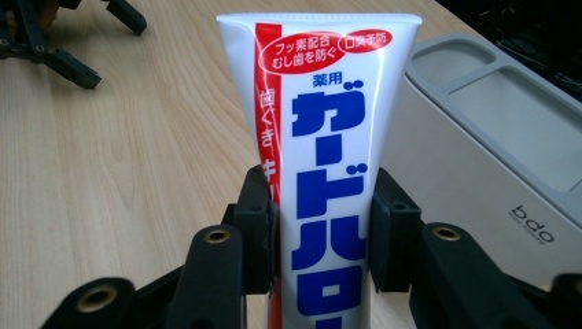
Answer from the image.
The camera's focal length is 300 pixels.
Which lies at the greater depth: the spot at (423, 165) or the toothpaste tube at pixel (323, 129)? Return JSON. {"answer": "spot at (423, 165)"}
Quick one: depth of the spot at (489, 185) (cm)? Round it. Return JSON. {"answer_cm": 15}
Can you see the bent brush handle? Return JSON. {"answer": false}
What is the distance between the camera and the spot at (327, 41) (cm)? Round it. Return JSON. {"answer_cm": 7}
